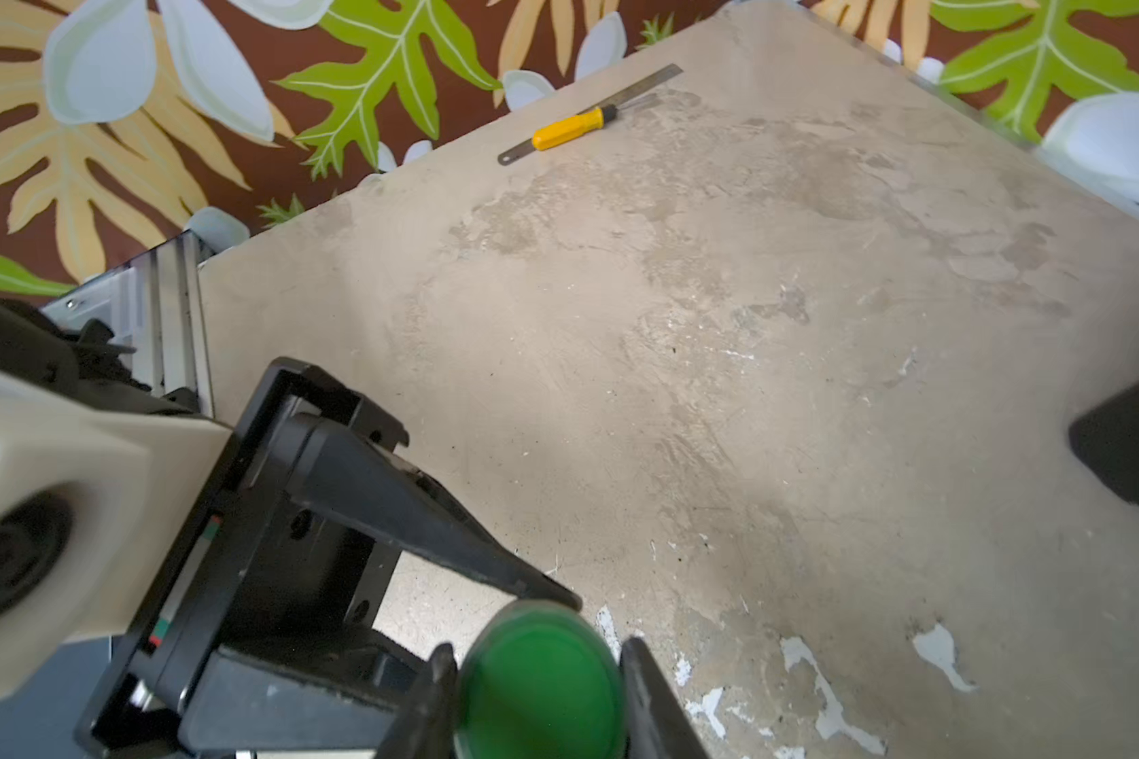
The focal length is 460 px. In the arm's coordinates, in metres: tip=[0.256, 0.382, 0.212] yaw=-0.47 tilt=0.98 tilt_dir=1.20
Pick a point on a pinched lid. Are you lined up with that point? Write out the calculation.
Pinched lid: at (540, 707)
Spot straight below the gripper: (536, 668)
Offset right in the picture ≈ 0.002 m
Offset up in the picture ≈ -0.006 m
Picture right, in the arm's axes = (cos(yaw), sin(yaw)) = (cos(-0.47), sin(-0.47)) = (0.892, -0.453)
Picture up, in the arm's axes = (-sin(yaw), cos(yaw)) = (0.453, 0.892)
Move = offset right · picture right + offset up · picture up = 0.002 · (0.892, -0.453) + (-0.006) · (0.453, 0.892) = (-0.001, -0.006) m
New position = tip + move = (0.256, 0.382) + (-0.001, -0.006) = (0.255, 0.376) m
Distance to move = √((-0.001)² + (-0.006)²) = 0.006 m
Lined up (within 0.02 m)? 0.006 < 0.02, so yes
